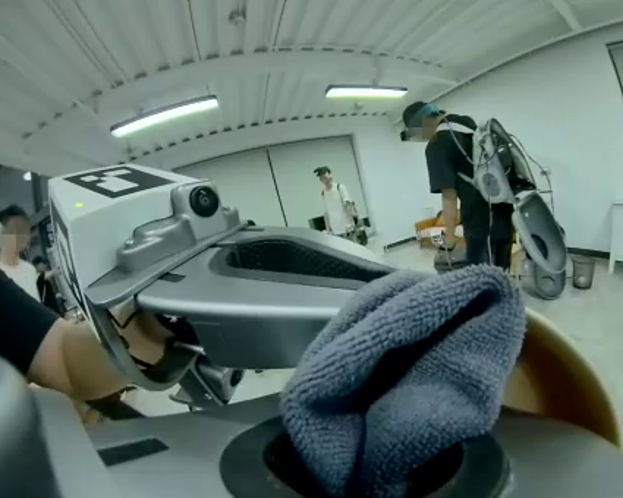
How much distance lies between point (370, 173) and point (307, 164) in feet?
4.253

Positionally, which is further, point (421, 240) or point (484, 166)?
point (421, 240)

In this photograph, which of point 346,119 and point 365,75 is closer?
point 365,75

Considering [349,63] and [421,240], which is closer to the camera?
[349,63]

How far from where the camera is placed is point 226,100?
9.001ft

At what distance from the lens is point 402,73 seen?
7.764 feet

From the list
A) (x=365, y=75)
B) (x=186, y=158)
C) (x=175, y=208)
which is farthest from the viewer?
(x=186, y=158)

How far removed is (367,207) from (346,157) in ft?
3.721

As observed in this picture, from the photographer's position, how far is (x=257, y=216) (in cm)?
426.0

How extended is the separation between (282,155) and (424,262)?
10.681 feet

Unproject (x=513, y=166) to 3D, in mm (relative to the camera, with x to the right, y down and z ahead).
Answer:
(945, -439, 764)

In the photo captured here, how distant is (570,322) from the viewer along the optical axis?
0.836 meters

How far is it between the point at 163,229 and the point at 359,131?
493.9 cm

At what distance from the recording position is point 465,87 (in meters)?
2.514

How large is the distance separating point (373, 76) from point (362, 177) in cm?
210.2

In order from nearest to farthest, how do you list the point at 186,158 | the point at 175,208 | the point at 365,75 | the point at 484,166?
the point at 175,208 < the point at 484,166 < the point at 365,75 < the point at 186,158

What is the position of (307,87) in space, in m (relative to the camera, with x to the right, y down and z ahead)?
(-0.164, -2.302, 2.875)

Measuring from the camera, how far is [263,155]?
4.143 m

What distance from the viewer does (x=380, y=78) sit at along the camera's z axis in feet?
8.706

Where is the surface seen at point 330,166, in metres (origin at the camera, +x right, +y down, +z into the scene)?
(0.343, -1.689, 4.429)

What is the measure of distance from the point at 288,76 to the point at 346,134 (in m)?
2.024

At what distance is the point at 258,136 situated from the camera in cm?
391.4

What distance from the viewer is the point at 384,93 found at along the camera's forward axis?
8.487 feet
